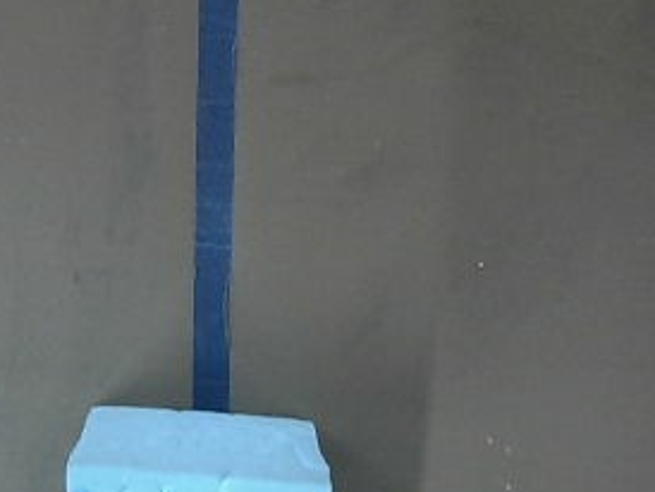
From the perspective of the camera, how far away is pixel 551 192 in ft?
0.990

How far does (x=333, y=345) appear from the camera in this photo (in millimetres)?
301

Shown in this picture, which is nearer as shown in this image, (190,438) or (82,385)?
(190,438)

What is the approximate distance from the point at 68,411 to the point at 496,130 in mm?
136

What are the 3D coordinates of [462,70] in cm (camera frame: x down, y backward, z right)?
(-4.4, -29.7, 3.4)

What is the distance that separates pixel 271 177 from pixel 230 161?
11 mm

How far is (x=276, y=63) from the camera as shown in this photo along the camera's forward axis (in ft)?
0.959

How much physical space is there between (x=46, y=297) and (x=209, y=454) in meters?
0.068

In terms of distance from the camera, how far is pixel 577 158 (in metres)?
0.302

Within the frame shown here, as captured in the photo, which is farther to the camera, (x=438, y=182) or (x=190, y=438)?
(x=438, y=182)

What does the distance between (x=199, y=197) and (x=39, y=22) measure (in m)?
0.060

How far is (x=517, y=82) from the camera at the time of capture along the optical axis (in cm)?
29.8

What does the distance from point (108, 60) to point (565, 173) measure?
0.122 meters

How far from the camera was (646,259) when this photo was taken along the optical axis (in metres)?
0.306

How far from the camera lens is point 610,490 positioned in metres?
0.312

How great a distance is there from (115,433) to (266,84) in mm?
97

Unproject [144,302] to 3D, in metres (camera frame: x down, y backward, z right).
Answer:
(0.015, -0.295, -0.049)

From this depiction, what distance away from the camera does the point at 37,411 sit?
296 millimetres

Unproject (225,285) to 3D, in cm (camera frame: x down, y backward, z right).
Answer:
(1.0, -29.7, -2.7)

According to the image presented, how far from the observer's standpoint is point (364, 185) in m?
0.298
